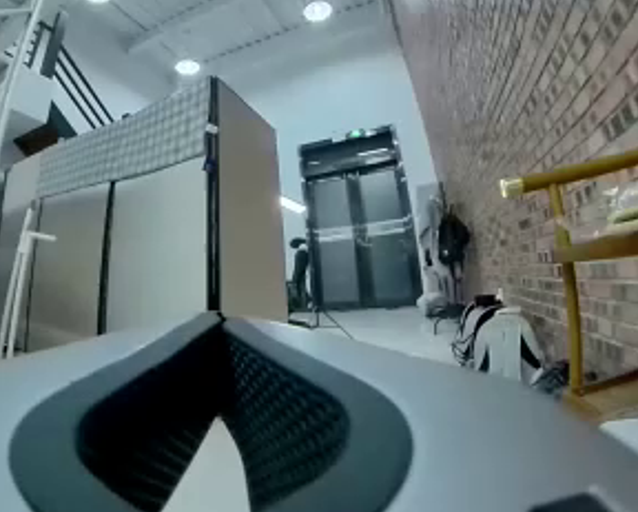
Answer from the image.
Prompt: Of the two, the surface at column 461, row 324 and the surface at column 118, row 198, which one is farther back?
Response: surface at column 461, row 324

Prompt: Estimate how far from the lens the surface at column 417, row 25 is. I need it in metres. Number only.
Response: 3.17

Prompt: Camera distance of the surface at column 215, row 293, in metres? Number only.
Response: 1.56

